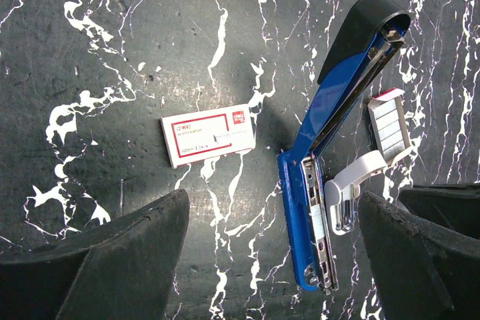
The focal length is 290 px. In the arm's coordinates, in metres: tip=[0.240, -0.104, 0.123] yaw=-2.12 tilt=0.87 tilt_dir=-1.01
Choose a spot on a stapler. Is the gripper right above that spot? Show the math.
Stapler: pixel (370, 39)
Going straight down, the gripper lands at: (213, 168)
Error right in the picture ≈ 0.050 m
Error up in the picture ≈ 0.082 m
Picture right, in the arm's axes = (cos(yaw), sin(yaw)) = (cos(-2.12), sin(-2.12)) = (-0.522, -0.853)
Picture up, in the arm's axes = (-sin(yaw), cos(yaw)) = (0.853, -0.522)
Move = error right × picture right + error up × picture up = 0.050 × (-0.522, -0.853) + 0.082 × (0.853, -0.522) = (0.044, -0.085) m
Goal = tip + move = (0.240, -0.104) + (0.044, -0.085) = (0.284, -0.189) m
Length of the move = √(0.044² + (-0.085)²) = 0.096 m
Lined up (within 0.02 m)? 0.096 ≥ 0.02, so no
